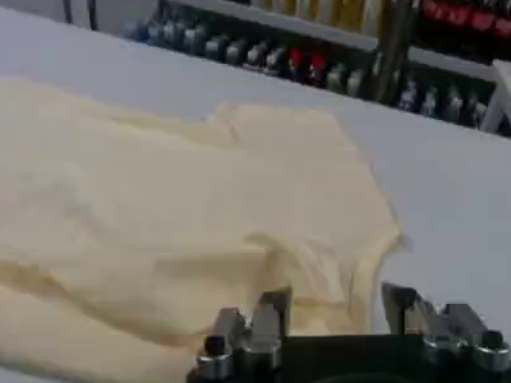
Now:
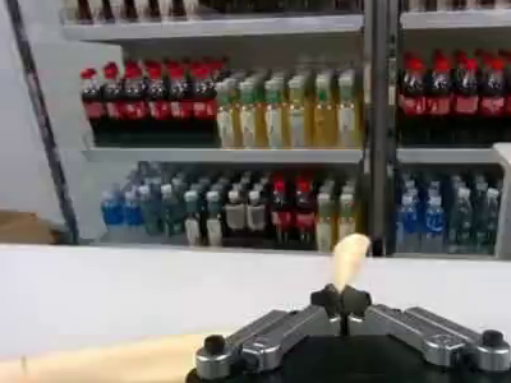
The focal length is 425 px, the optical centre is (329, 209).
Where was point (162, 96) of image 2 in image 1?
out of view
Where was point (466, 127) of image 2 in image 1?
[476, 41]
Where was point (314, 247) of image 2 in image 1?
hidden
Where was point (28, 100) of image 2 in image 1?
out of view
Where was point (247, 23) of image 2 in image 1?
out of view
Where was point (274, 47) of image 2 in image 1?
out of view
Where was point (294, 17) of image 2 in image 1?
out of view
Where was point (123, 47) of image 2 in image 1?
out of view
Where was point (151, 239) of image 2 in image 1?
hidden
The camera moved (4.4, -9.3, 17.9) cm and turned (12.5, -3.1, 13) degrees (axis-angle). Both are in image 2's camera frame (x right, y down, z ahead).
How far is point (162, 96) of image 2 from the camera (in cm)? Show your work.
In image 1: out of view, so can't triangulate
Estimated depth ≈ 125.6 cm
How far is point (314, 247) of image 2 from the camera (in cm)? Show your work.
In image 1: hidden, so can't triangulate
Estimated depth ≈ 134.0 cm
